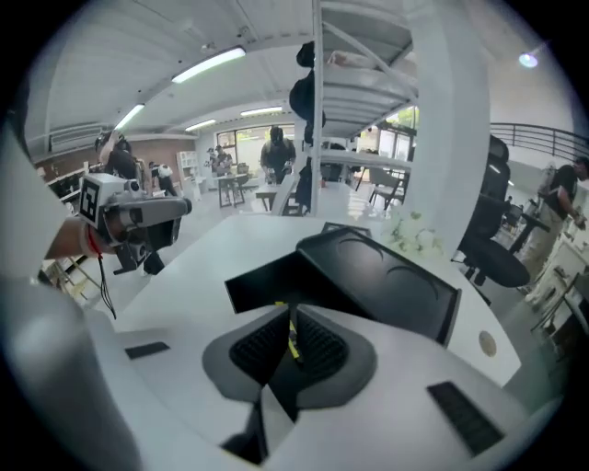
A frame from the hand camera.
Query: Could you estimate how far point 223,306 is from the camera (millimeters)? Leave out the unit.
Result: 213
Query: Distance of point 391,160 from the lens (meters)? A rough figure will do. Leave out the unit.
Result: 0.54
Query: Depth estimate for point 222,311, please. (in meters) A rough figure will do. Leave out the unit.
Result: 0.20
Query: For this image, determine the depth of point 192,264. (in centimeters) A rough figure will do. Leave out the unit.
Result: 30
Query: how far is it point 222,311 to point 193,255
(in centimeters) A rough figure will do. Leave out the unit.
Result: 22
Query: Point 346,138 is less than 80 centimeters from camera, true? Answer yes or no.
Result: no
